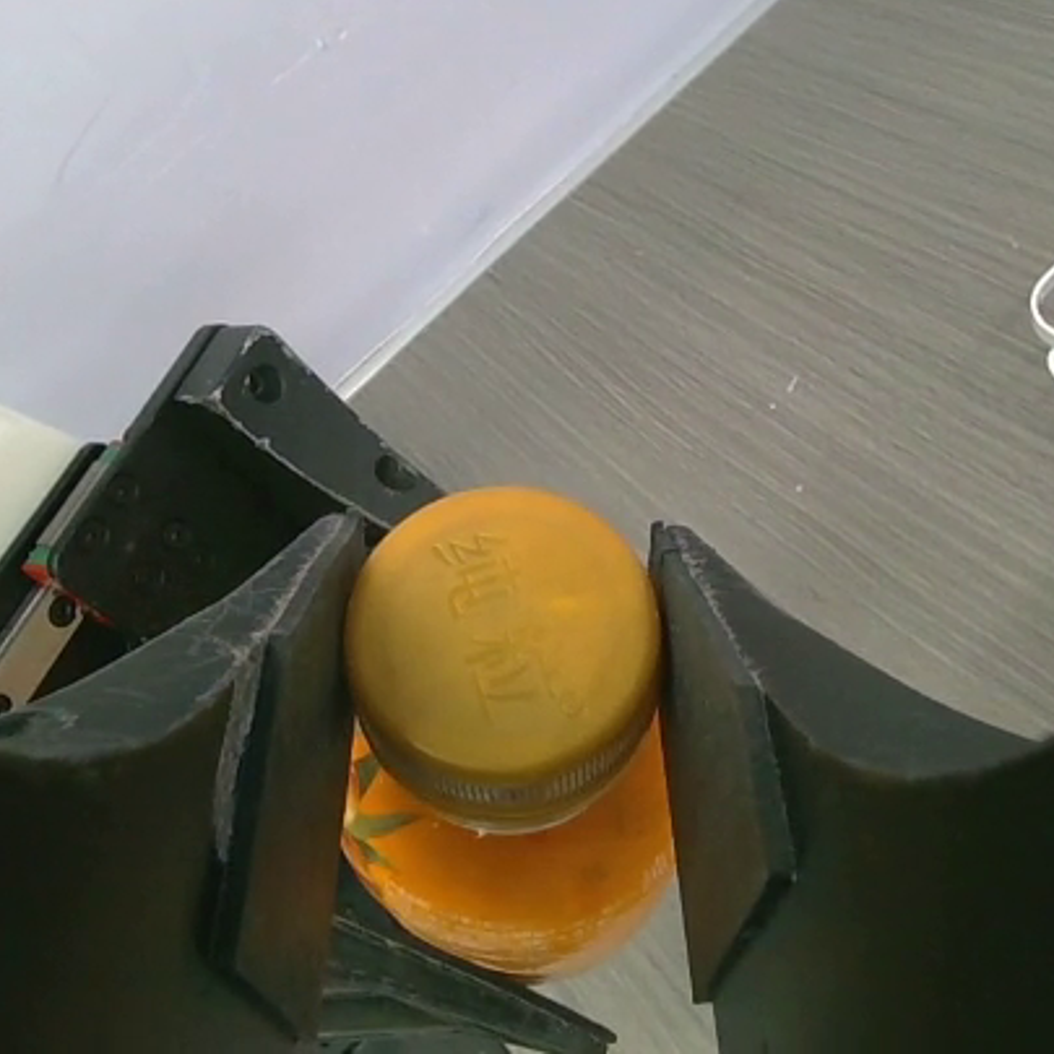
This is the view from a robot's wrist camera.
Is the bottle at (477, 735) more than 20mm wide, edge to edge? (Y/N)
Y

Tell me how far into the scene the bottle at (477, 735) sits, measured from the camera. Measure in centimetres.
11.9cm

